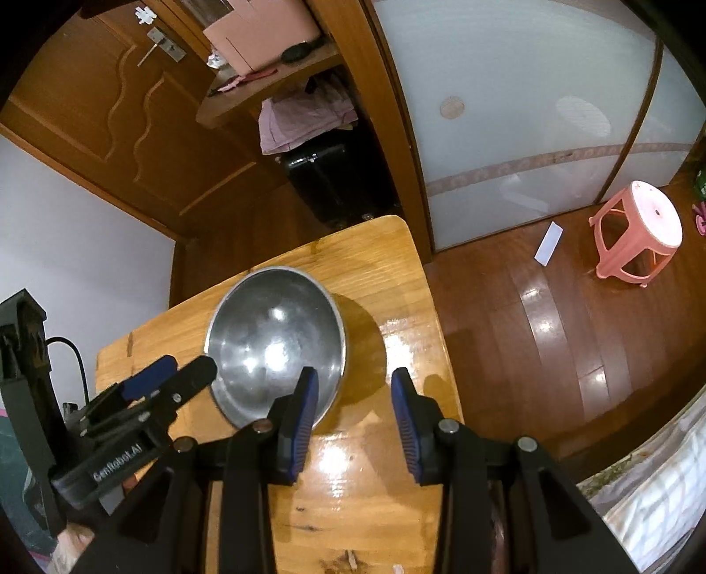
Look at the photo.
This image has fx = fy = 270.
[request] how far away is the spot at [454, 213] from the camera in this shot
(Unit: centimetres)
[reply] 68.8 cm
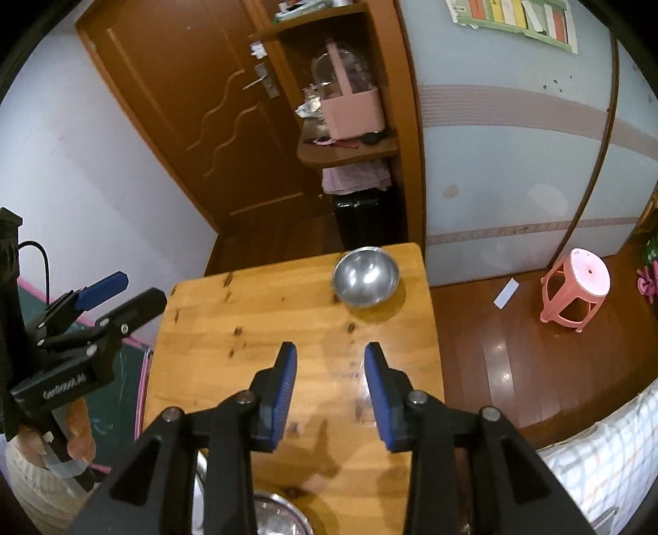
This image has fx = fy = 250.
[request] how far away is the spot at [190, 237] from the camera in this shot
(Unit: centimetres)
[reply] 142.2 cm
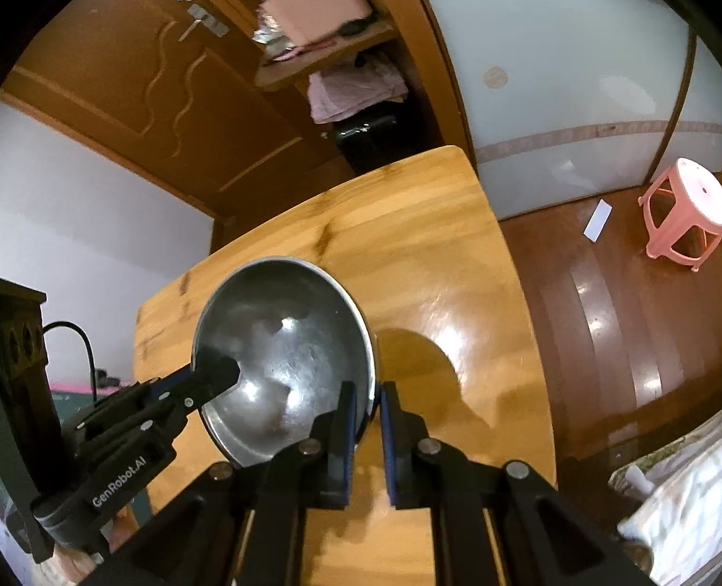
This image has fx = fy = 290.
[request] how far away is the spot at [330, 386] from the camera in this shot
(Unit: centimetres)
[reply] 13.3 cm
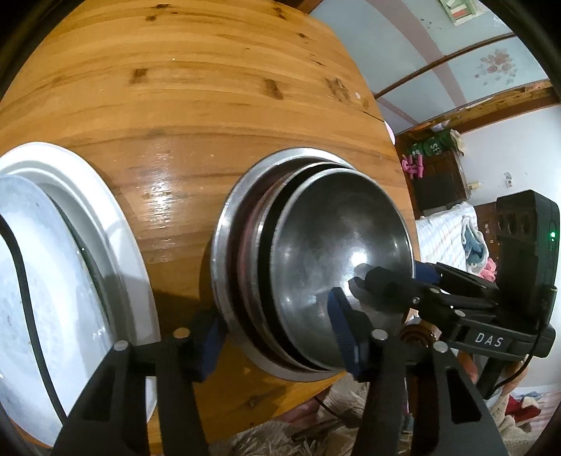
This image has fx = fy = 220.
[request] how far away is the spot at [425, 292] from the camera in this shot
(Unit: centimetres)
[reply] 10.6 cm
